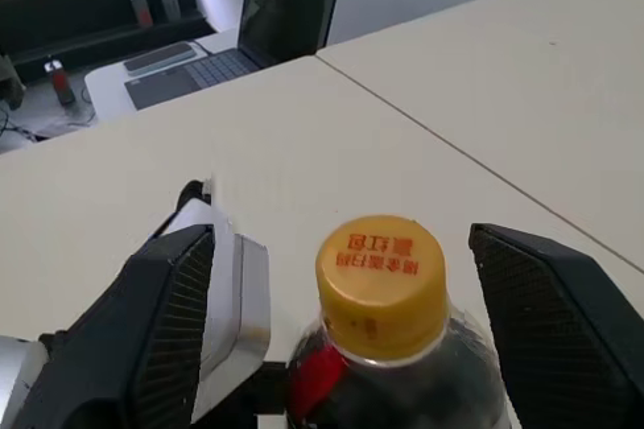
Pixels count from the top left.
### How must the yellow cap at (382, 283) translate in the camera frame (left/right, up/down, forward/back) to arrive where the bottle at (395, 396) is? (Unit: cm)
0.6 cm right; 2.9 cm down; 1.6 cm forward

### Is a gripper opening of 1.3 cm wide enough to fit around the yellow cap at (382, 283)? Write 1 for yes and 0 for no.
0

